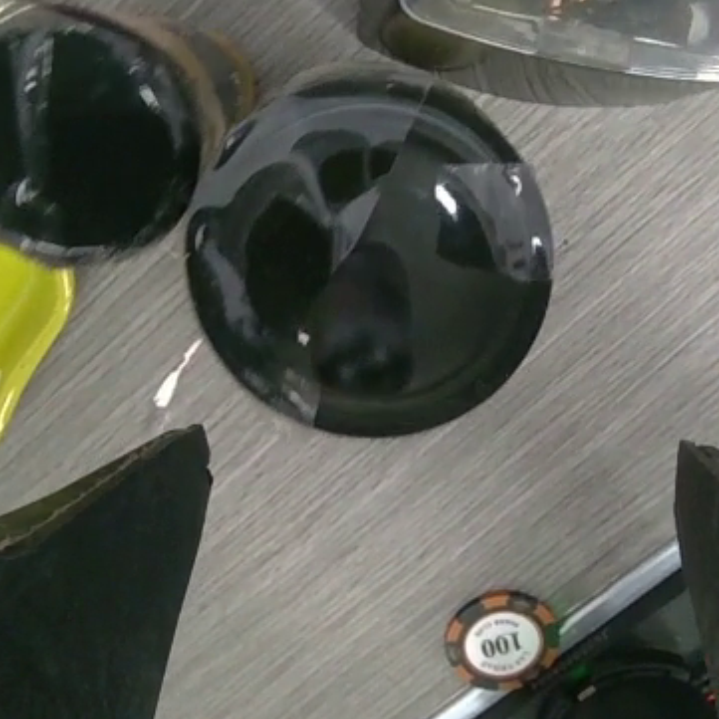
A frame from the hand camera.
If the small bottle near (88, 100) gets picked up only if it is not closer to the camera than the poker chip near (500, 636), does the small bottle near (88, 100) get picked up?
No.
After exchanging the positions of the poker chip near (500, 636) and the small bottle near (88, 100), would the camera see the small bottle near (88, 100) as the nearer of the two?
No.
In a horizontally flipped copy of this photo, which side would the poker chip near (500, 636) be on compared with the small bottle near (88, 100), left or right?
Left.
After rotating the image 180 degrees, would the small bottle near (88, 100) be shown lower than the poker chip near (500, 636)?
Yes.
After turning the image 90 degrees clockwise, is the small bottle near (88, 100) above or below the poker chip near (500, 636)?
Above.
